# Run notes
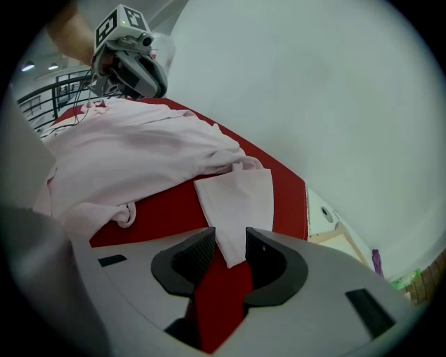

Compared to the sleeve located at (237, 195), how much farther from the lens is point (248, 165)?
Looks like 0.054 m.
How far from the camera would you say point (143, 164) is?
The camera is 0.149 m from point (143, 164).
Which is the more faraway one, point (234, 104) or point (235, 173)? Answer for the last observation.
My answer is point (234, 104).
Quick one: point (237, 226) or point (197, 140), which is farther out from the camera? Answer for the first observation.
It would be point (197, 140).
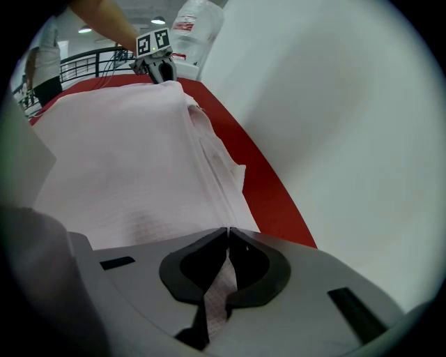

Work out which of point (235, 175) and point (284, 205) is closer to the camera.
I'd say point (235, 175).
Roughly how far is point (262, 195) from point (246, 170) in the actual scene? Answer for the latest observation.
Straight line: 0.055 m.
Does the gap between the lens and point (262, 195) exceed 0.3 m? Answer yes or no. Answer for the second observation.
no
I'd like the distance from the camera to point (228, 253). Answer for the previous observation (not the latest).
0.108 m.
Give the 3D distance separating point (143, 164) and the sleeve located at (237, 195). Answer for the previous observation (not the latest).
That's roughly 0.167 m.
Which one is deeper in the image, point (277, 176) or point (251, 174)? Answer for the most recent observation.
The more distant is point (277, 176).
